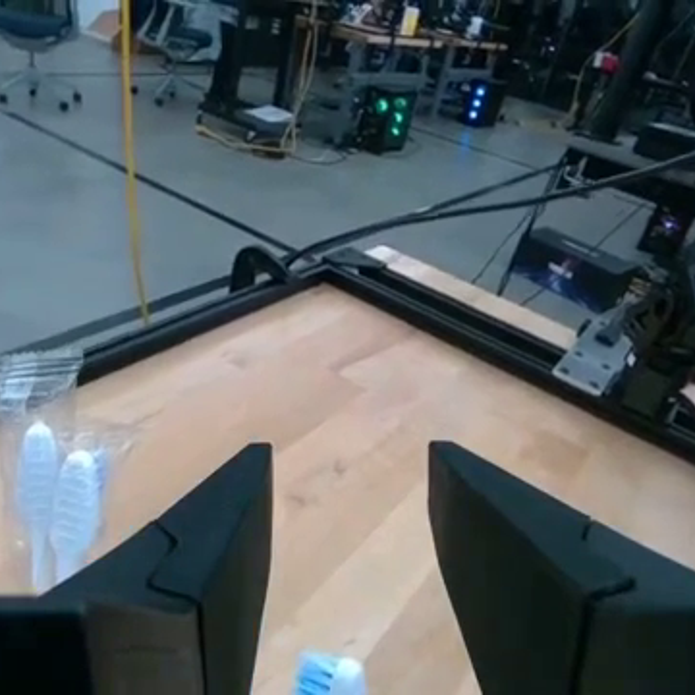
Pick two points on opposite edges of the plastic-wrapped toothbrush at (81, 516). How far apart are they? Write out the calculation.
Real size ≈ 1.3 cm
Endpoints: (52, 514), (98, 518)
Size in pixels = √((98 − 52)² + (518 − 514)²) = 46 px
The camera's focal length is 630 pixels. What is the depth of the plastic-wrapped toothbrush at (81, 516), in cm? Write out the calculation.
Distance from the camera = focal length × real size ÷ size in pixels = 630 × 1.3 ÷ 46 = 17.8 cm
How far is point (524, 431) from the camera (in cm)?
56.9
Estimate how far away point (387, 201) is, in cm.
391.2
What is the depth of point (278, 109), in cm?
463.9
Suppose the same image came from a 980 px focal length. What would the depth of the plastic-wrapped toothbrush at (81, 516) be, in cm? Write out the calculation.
Distance from the camera = focal length × real size ÷ size in pixels = 980 × 1.3 ÷ 46 = 27.7 cm
